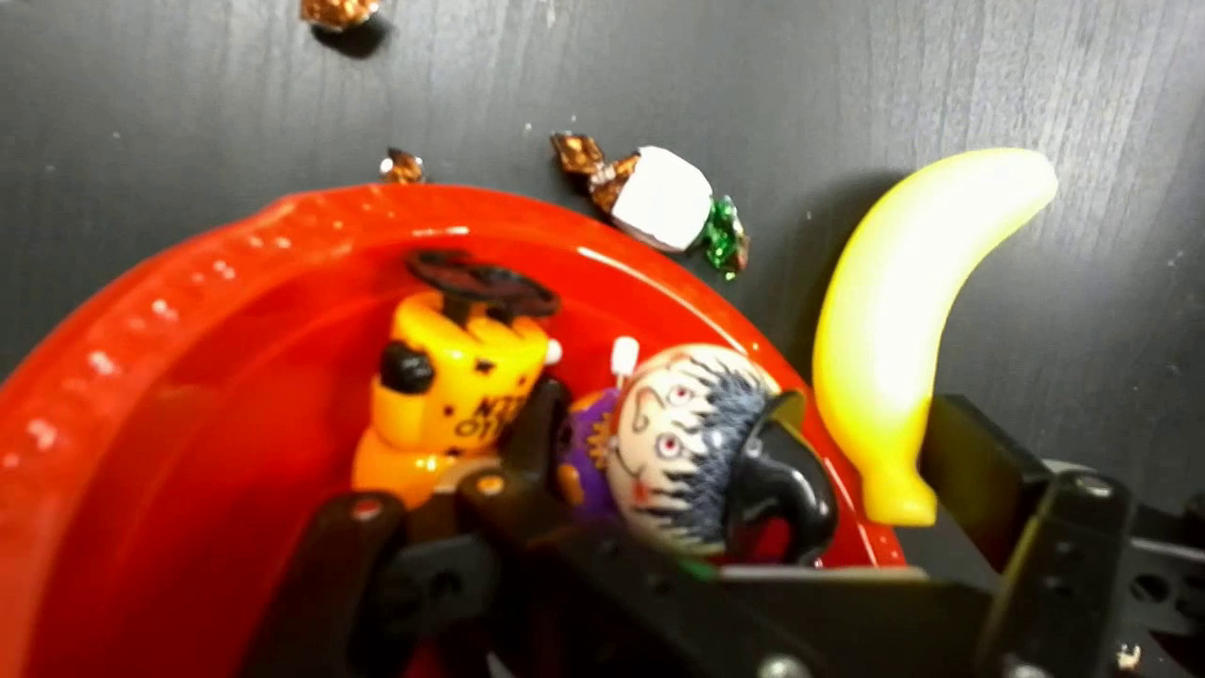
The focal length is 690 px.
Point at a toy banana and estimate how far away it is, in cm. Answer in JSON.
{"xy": [891, 320], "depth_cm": 16.1}
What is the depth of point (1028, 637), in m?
0.074
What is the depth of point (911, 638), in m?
0.085
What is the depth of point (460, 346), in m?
0.122
